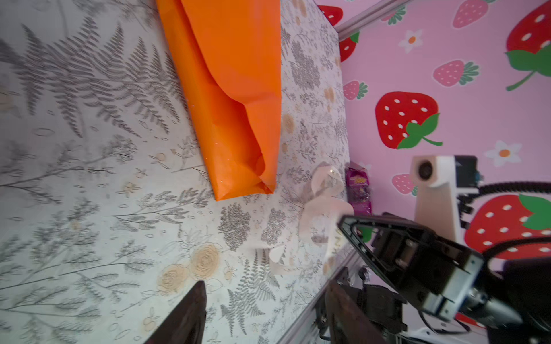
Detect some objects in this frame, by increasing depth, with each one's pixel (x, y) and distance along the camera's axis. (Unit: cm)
orange paper bag: [226, 54]; 22.2 cm
purple package: [359, 196]; 61.0 cm

